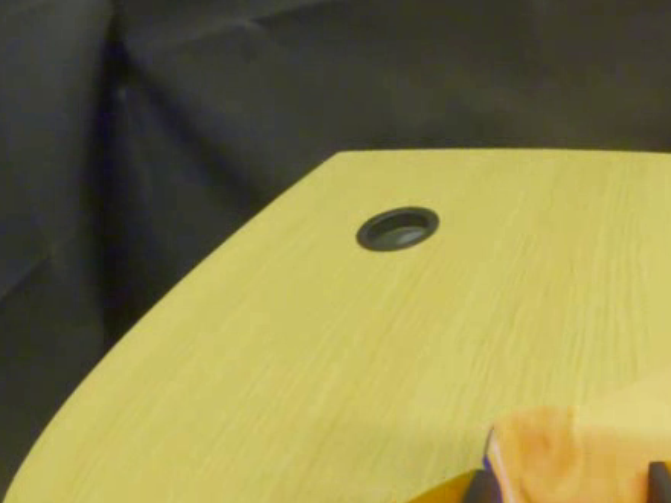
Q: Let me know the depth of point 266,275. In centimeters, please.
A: 33.2 cm
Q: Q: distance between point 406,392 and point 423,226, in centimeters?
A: 15.5 cm
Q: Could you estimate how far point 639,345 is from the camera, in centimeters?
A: 17.6 cm
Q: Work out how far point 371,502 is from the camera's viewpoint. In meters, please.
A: 0.162 m
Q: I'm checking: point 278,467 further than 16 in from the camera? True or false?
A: False
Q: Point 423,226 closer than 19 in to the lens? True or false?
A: True
